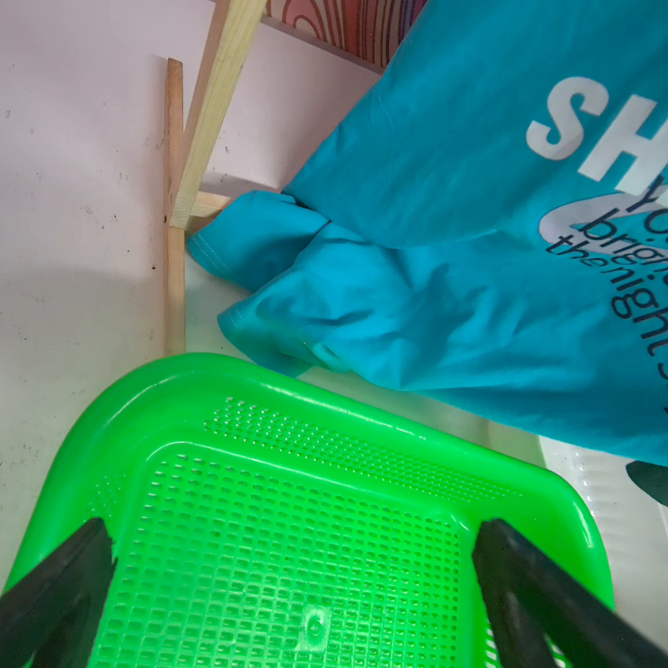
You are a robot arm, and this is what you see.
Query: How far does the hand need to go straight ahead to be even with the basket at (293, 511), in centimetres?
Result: The gripper's remaining advance to be level with the basket at (293, 511) is 12.9 centimetres.
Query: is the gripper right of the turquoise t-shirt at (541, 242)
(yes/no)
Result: No
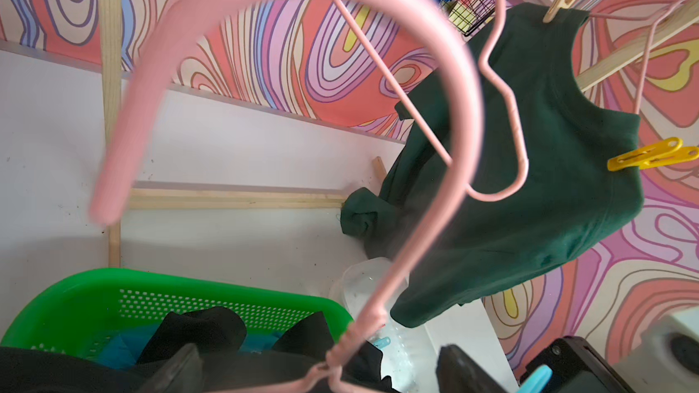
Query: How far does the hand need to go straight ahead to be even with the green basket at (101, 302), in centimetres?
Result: The gripper's remaining advance to be level with the green basket at (101, 302) is 15.3 centimetres.
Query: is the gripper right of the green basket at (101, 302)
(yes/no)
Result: Yes
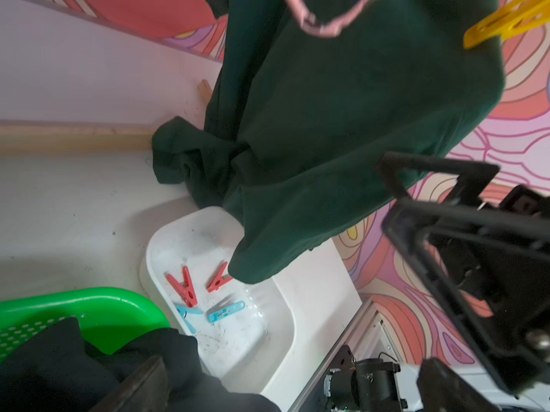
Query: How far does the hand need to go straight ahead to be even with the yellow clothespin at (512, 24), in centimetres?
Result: The gripper's remaining advance to be level with the yellow clothespin at (512, 24) is 15.7 centimetres.
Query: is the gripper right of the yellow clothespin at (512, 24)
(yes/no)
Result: No
